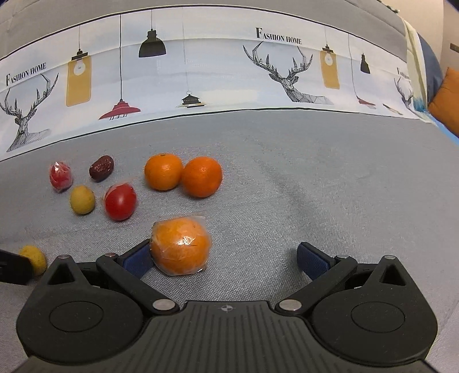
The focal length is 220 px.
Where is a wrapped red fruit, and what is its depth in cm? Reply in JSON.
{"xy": [60, 176], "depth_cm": 18.3}
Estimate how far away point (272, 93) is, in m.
0.426
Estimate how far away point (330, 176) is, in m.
0.222
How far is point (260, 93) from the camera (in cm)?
42.3
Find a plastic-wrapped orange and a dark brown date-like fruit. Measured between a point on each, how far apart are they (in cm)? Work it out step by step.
Plastic-wrapped orange: at (181, 246), depth ≈ 11.4 cm
Dark brown date-like fruit: at (101, 168), depth ≈ 20.1 cm
Gap in the image plane ≈ 12.4 cm
Depth gap = 20.1 - 11.4 = 8.7 cm
Straight-line distance = √(gap in the image plane² + depth gap²) = √(12.4² + 8.7²) = 15.1 cm
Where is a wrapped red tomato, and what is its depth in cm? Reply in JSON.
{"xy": [120, 201], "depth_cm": 15.9}
